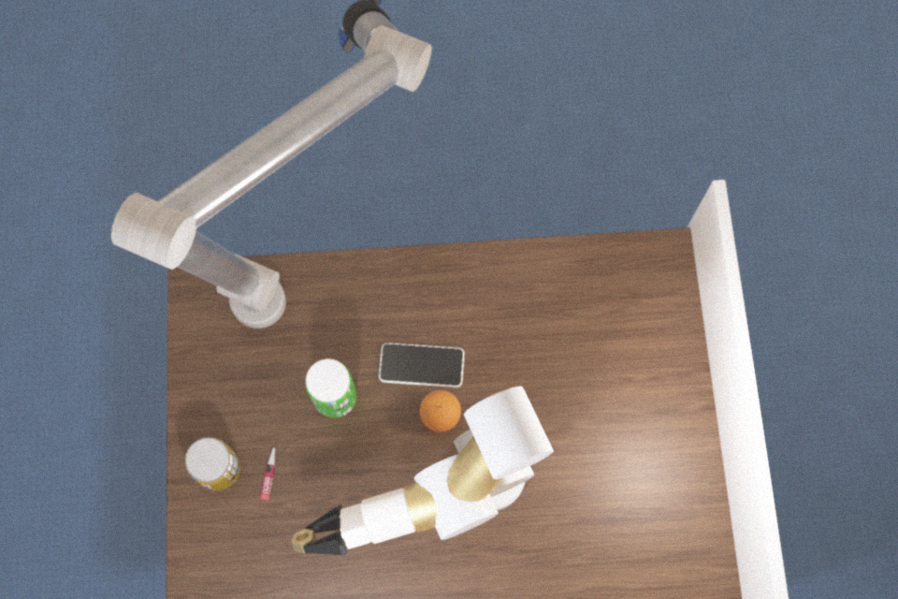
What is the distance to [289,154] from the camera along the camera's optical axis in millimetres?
1570

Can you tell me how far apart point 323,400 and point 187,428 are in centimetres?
28.4

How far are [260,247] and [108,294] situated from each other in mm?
400

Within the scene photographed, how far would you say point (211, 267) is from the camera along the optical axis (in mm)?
1654

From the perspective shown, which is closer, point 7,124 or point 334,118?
point 334,118

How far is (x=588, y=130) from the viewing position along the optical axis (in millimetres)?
3040

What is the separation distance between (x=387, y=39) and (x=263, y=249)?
4.415 ft

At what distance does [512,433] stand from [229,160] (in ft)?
1.742

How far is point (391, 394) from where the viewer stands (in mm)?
2011

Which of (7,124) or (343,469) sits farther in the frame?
(7,124)

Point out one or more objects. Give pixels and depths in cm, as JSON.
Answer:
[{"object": "nut", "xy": [302, 539], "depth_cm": 172.4}]

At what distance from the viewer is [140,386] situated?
2.835 metres

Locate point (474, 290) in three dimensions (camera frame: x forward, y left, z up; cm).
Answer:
(206.8, -4.7, 1.6)

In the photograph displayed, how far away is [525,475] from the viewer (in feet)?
5.716

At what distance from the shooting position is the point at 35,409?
9.245 ft

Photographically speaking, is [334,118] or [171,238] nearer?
[171,238]

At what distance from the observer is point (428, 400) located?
1.949 metres

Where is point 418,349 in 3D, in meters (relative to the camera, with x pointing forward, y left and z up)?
(2.027, 0.054, -0.089)
